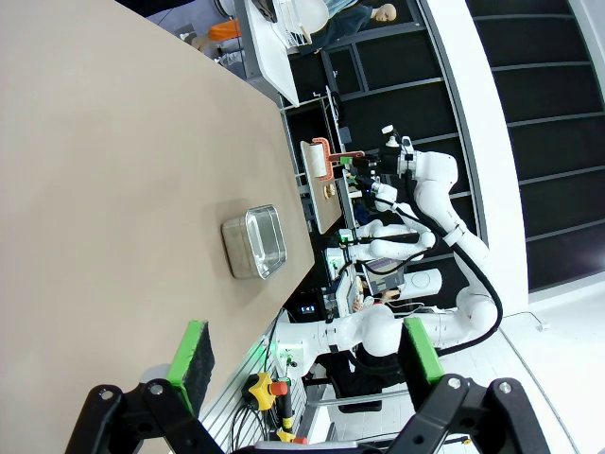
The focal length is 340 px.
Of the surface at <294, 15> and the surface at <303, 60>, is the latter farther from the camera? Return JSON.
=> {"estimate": true}
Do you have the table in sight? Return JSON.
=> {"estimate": true}
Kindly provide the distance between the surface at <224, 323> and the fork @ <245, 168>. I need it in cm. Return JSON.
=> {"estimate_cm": null}
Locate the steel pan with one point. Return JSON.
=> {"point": [255, 242]}
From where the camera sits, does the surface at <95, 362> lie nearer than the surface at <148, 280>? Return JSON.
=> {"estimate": true}
